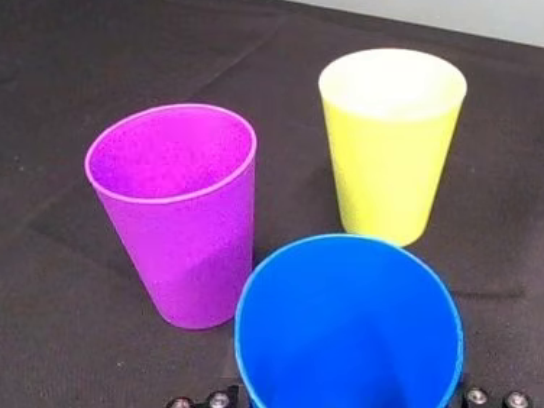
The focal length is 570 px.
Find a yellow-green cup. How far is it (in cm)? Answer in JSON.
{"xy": [392, 100], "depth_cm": 28.2}
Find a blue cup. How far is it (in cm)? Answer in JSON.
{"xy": [347, 342], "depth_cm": 18.6}
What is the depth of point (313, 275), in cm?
17.5
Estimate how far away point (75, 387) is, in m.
0.229
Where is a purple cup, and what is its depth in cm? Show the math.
Pixel: (171, 171)
Opposite edges: (170, 106), (170, 323)
Span in the image = 323 - 106 = 217 px
Real span ≈ 9.3 cm
Depth = focal length * real span / span in the image = 570 * 9.3 / 217 = 24.4 cm
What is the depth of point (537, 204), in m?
0.306
